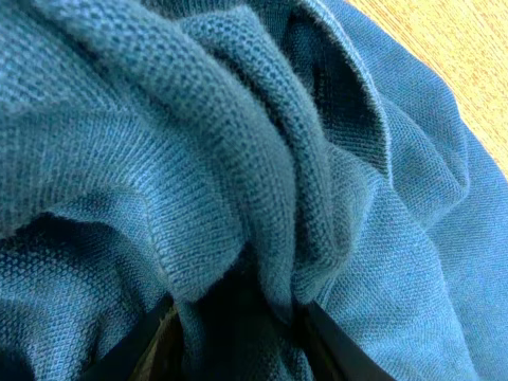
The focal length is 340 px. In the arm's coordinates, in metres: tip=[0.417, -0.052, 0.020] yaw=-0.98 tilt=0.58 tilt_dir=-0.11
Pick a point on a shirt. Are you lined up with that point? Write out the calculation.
Shirt: at (240, 243)
Spot straight below the gripper: (237, 312)
Error right in the picture ≈ -0.003 m
Error up in the picture ≈ 0.020 m
Picture right, in the arm's axes = (cos(yaw), sin(yaw)) = (cos(-0.98), sin(-0.98)) = (0.557, -0.830)
Picture up, in the arm's axes = (-sin(yaw), cos(yaw)) = (0.830, 0.557)
Move = error right × picture right + error up × picture up = -0.003 × (0.557, -0.830) + 0.020 × (0.830, 0.557) = (0.015, 0.014) m
New position = tip + move = (0.417, -0.052) + (0.015, 0.014) = (0.432, -0.038) m
Distance to move = √(0.015² + 0.014²) = 0.021 m
Lined up (within 0.02 m)? 0.021 ≥ 0.02, so no
